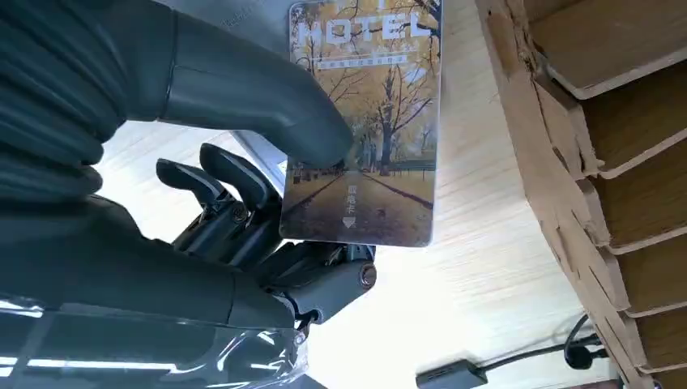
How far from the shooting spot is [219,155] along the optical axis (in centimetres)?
14.6

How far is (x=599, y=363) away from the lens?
397 mm

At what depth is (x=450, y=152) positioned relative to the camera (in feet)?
0.698

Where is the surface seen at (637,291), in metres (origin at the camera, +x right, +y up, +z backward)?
(0.099, -0.032, -0.117)

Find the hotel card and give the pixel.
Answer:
[366,134]

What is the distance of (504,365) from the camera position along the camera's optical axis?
0.405m

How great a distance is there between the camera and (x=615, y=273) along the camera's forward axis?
11.2 centimetres

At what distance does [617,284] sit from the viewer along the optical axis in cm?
11.3

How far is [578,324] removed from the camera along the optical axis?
0.345 metres

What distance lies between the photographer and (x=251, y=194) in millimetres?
146
